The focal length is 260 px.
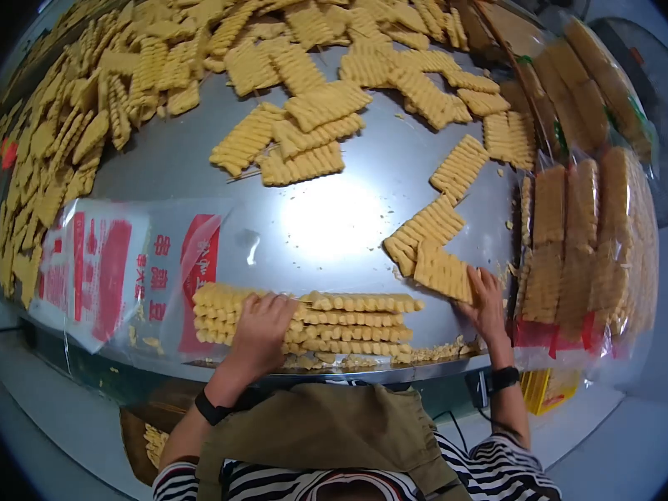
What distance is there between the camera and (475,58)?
0.507 meters

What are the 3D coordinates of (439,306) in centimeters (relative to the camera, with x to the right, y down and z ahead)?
(20.0, 10.7, 45.4)

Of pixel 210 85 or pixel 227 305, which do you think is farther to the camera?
pixel 210 85

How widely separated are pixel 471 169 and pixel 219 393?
596 millimetres

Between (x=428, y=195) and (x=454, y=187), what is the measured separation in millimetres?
58

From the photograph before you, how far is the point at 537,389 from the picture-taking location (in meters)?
0.964

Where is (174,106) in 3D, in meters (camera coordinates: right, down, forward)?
(-0.353, -0.311, 0.415)

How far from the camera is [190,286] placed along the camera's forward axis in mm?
400

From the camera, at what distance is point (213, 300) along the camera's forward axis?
0.332 m

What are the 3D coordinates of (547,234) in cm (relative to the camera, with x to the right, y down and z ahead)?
(43.5, -3.4, 39.1)

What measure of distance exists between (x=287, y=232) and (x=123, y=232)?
36.3cm

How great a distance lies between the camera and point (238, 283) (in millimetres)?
423

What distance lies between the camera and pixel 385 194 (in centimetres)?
45.8

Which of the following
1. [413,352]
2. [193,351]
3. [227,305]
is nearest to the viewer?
[227,305]

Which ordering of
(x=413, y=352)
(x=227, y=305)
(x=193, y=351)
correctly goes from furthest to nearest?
(x=413, y=352)
(x=193, y=351)
(x=227, y=305)

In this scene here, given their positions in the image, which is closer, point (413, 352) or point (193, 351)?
point (193, 351)

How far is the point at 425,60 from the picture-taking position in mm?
487

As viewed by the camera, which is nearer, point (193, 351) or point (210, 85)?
point (193, 351)

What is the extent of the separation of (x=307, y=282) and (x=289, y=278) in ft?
0.107

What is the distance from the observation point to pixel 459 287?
0.420 m

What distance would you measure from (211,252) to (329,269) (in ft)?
0.693

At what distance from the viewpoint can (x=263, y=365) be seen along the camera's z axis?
0.296 m

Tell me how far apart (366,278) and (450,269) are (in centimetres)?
15.0
